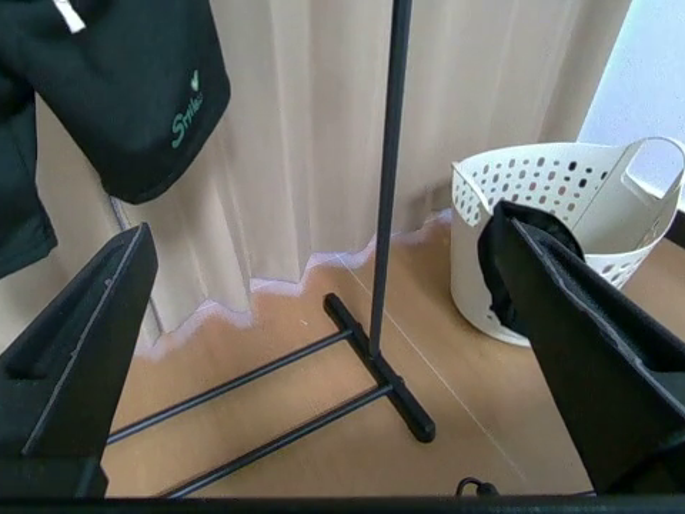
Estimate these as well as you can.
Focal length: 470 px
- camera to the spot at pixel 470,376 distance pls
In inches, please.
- 42.0 in
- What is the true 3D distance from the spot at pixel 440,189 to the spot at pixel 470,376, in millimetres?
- 519 mm
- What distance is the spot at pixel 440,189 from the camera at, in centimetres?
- 131.8 cm
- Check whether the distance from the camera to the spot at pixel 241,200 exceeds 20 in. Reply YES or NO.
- YES
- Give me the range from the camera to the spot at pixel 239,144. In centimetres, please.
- 93.8 cm
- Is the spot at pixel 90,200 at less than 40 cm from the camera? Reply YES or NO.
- NO
